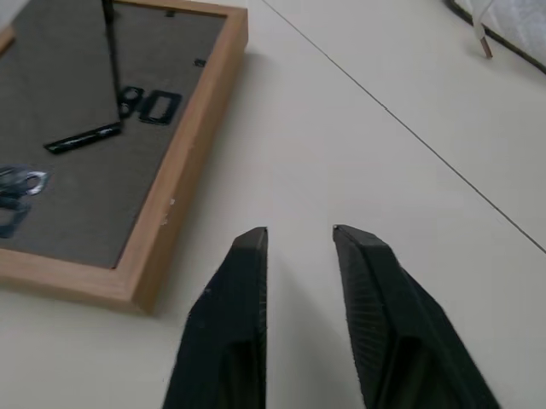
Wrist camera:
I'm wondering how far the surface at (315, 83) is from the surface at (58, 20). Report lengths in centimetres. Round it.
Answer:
14 centimeters
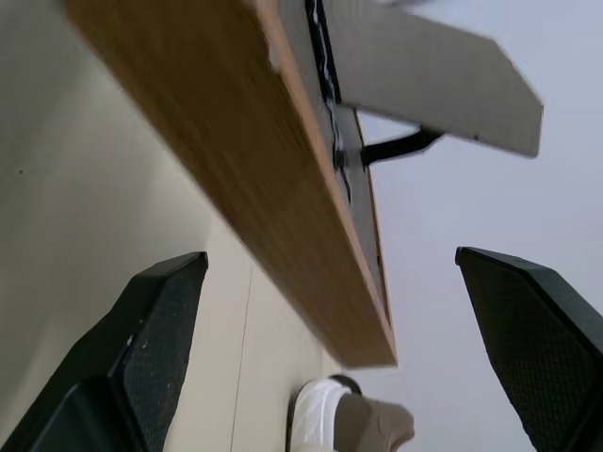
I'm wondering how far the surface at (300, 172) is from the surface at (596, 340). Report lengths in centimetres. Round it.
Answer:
6 centimeters
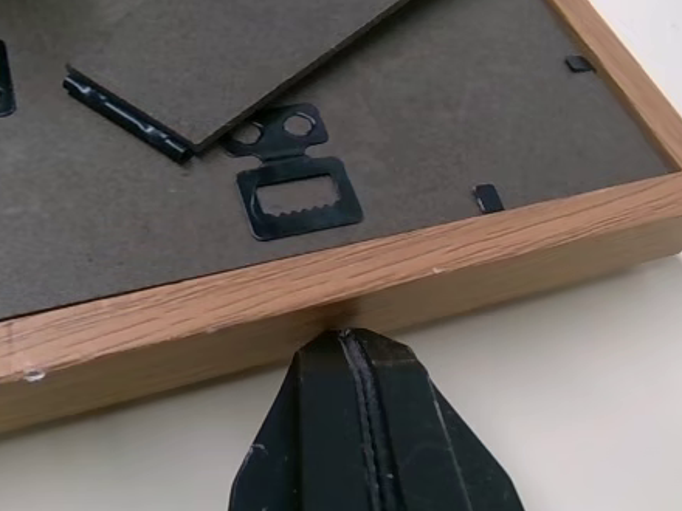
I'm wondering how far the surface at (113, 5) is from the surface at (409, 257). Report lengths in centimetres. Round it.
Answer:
8 centimeters
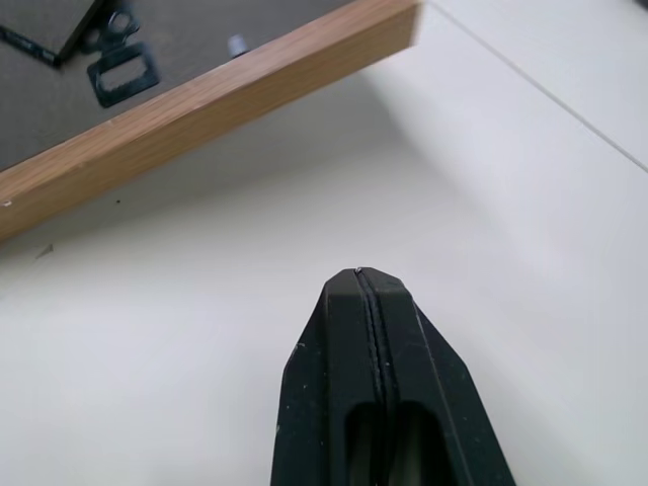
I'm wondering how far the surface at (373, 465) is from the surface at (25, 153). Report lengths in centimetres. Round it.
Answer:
16 centimeters
